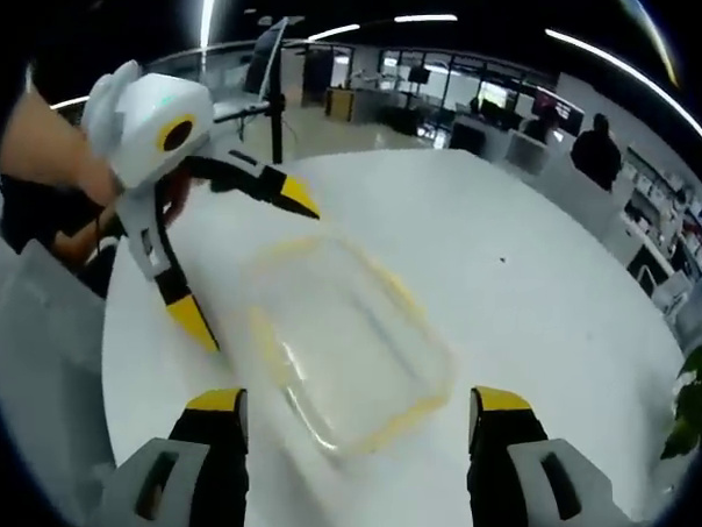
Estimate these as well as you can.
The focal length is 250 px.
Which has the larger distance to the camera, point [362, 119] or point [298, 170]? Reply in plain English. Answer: In this photo, of point [362, 119] and point [298, 170], the more distant one is point [362, 119].
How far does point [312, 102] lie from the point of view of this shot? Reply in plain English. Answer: Looking through the camera, point [312, 102] is about 174.1 inches away.
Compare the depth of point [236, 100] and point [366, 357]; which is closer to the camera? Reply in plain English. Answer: From the camera's viewpoint, the closer of point [236, 100] and point [366, 357] is point [366, 357].
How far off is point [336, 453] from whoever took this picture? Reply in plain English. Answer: Point [336, 453] lies at roughly 6.1 inches from the camera.
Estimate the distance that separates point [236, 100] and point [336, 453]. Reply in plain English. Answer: Point [236, 100] and point [336, 453] are 31.8 inches apart.
